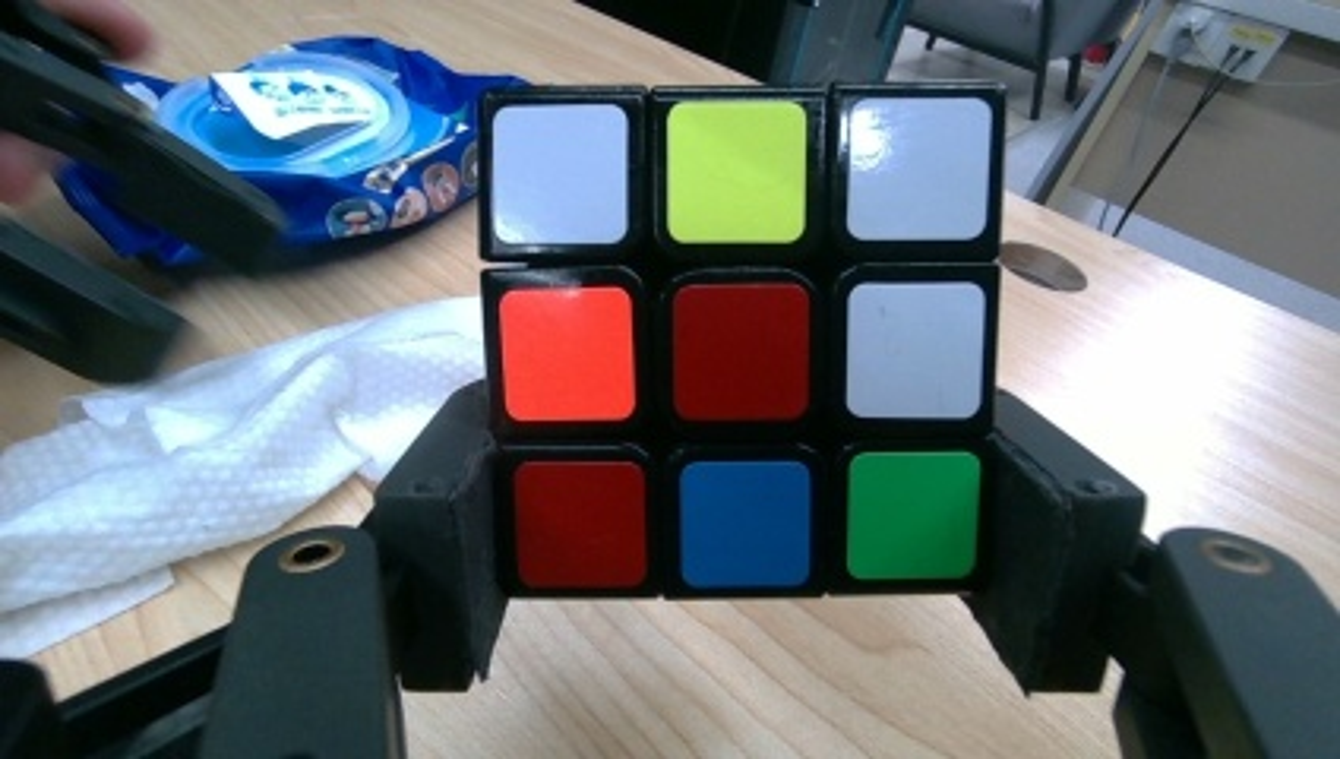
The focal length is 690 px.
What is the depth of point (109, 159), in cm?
17.7
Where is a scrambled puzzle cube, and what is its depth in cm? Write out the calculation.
Position in the image: (737, 339)
Opposite edges: (742, 90), (742, 596)
Span in pixels = 596 - 90 = 506 px
Real span: about 5.7 cm
Depth = focal length * real span / span in pixels = 690 * 5.7 / 506 = 7.8 cm
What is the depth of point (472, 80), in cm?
35.1
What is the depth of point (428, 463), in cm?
7.3
